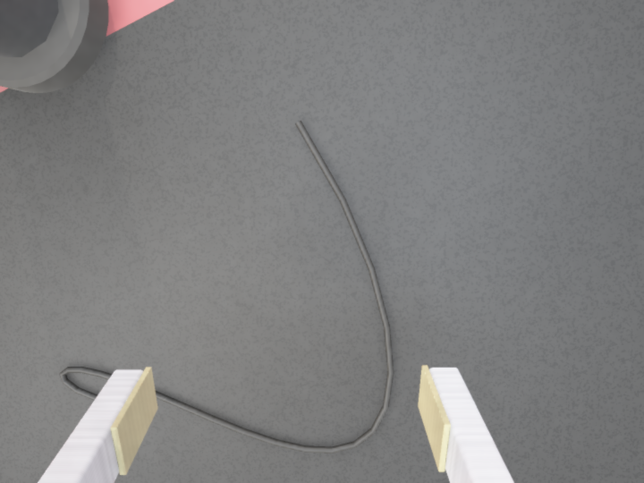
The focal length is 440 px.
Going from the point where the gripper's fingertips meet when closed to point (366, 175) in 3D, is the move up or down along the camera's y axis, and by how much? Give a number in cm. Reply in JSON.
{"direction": "up", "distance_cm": 8.9}

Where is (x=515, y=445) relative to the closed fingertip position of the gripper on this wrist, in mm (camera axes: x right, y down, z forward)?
(127, 68, 101)

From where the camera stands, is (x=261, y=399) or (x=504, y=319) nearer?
(x=504, y=319)

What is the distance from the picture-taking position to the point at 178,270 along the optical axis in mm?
260

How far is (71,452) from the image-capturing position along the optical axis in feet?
0.390

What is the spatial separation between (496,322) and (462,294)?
0.025 m

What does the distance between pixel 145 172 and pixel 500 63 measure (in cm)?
20.3

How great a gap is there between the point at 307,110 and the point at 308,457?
209 millimetres

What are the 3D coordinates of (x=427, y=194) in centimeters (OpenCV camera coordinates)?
(5.8, -2.6, 24.0)

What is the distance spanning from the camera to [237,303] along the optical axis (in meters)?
0.260

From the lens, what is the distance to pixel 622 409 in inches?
9.84

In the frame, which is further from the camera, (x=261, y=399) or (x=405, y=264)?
(x=261, y=399)

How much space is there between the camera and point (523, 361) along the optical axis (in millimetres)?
251

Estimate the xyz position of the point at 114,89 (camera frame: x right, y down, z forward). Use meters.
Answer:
(-0.117, -0.085, 0.247)

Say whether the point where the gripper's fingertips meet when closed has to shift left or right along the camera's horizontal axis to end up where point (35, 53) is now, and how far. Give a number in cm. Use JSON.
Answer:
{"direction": "left", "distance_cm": 13.6}

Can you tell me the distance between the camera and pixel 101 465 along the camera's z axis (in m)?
0.122

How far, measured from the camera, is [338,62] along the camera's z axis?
0.234 meters

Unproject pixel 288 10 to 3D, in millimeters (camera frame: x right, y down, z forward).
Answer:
(-18, -122, 232)

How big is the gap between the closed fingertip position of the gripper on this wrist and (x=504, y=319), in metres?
0.146

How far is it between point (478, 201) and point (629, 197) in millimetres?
77

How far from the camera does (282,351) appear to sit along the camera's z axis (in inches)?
10.34

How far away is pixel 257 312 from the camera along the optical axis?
10.25 inches

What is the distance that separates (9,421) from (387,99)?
314 mm

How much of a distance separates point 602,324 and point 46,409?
34.2 cm
